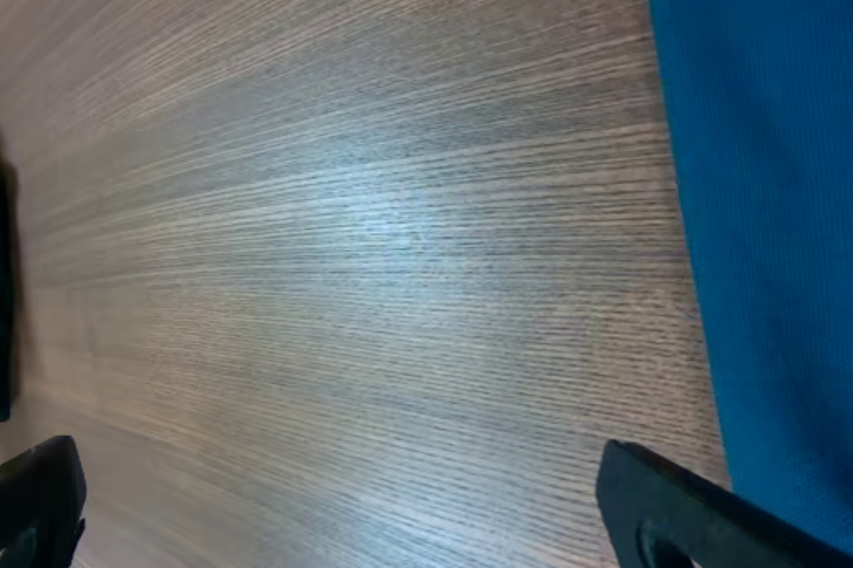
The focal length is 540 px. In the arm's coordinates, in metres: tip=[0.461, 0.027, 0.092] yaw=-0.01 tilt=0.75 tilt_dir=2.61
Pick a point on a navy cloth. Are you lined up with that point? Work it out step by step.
Navy cloth: pixel (772, 37)
Going straight down, the gripper lands at: (552, 356)
Gap right in the image: about 0.053 m
Gap up in the image: about 0.087 m
Image right, in the arm's axes = (cos(yaw), sin(yaw)) = (cos(-0.01), sin(-0.01)) = (1.000, -0.010)
Image up, in the arm's axes = (-sin(yaw), cos(yaw)) = (0.010, 1.000)
Move = gap right * image right + gap up * image up = 0.053 * (1.000, -0.010) + 0.087 * (0.010, 1.000) = (0.054, 0.086) m
Goal = tip + move = (0.461, 0.027) + (0.054, 0.086) = (0.515, 0.113) m
Length of the move = sqrt(0.054^2 + 0.086^2) = 0.102 m
Lined up (within 0.02 m)? 0.102 >= 0.02, so no
